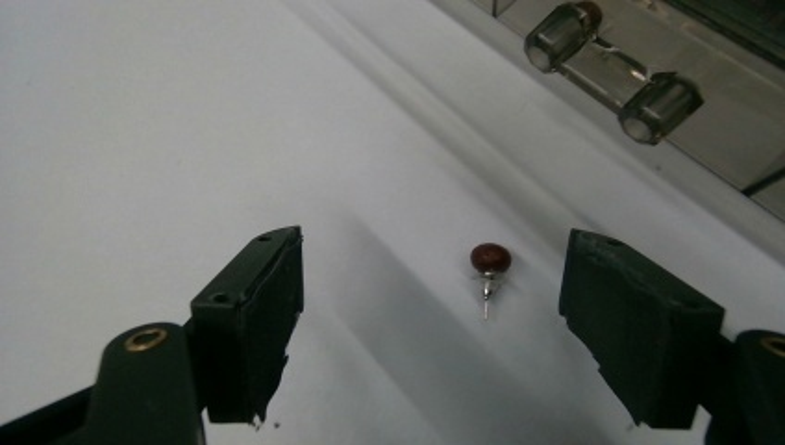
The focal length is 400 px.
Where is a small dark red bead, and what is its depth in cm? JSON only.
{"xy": [491, 260], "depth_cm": 11.1}
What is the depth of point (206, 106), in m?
0.157
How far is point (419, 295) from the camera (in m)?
0.119
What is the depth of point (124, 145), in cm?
15.8
